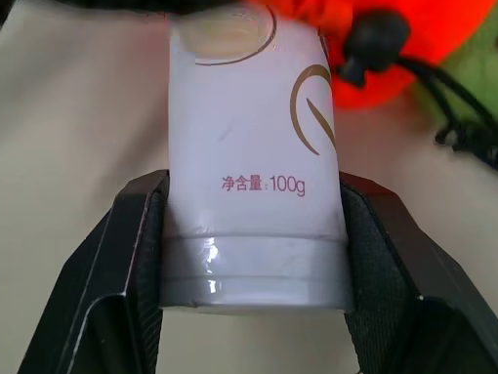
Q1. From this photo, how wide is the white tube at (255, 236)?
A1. 37 mm.

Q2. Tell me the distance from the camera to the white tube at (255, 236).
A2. 72 mm.

